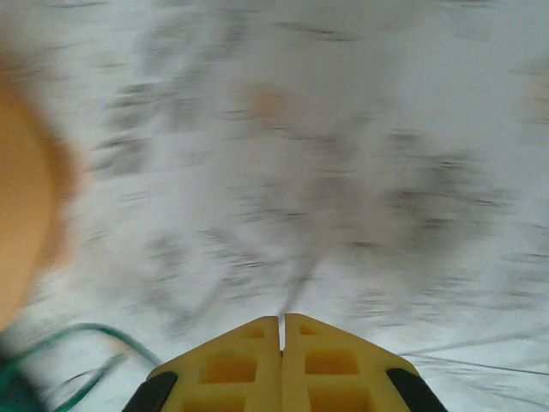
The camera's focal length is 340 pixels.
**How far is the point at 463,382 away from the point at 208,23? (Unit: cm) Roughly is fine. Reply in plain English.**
The actual distance between the point at 463,382 and the point at 208,23 is close to 14 cm.

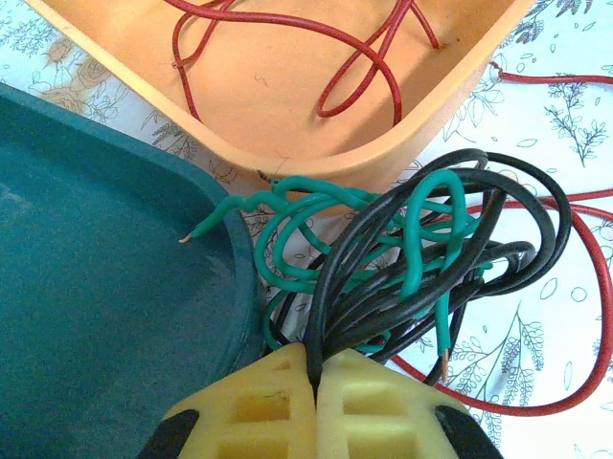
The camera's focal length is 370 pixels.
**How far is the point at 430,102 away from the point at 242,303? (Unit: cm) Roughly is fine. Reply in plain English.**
The actual distance between the point at 430,102 and the point at 242,303 is close to 9 cm.

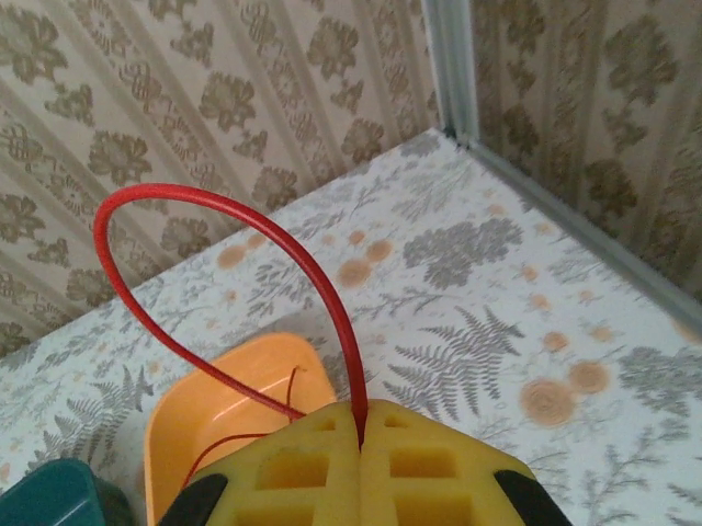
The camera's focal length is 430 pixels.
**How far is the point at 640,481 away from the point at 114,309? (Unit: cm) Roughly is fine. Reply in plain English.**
The actual distance between the point at 640,481 and the point at 114,309 is close to 60 cm.

